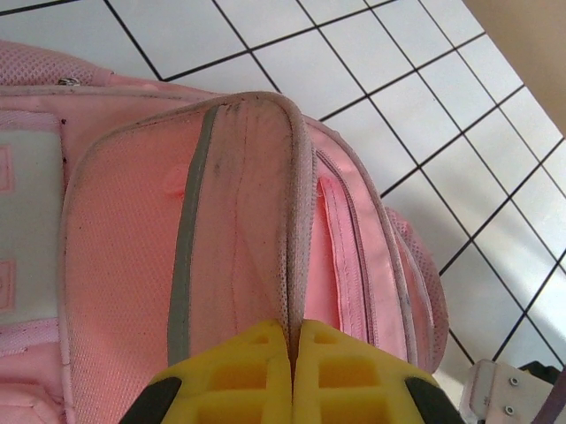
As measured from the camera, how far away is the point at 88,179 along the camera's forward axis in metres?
0.218

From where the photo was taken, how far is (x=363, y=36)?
429 millimetres

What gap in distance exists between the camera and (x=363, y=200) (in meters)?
0.209

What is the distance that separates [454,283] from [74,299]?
34.1 centimetres

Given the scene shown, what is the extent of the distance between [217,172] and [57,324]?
0.494ft

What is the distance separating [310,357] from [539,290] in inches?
17.69

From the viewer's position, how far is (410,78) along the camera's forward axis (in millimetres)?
437

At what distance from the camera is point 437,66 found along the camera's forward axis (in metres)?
0.465

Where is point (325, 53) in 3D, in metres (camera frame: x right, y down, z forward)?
(0.049, -0.182, 0.395)

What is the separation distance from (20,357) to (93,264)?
2.52 inches

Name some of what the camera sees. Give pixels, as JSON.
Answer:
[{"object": "student bag", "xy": [239, 221]}, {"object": "matt grey strip", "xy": [191, 221]}]

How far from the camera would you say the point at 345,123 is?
0.375 metres

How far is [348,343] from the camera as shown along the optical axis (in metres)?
0.078

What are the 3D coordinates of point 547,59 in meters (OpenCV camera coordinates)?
(0.416, -0.241, 0.541)

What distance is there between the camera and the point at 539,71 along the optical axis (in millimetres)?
556

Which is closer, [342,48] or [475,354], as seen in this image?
[475,354]

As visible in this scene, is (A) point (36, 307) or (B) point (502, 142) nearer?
(A) point (36, 307)

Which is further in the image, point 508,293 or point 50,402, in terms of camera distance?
point 508,293
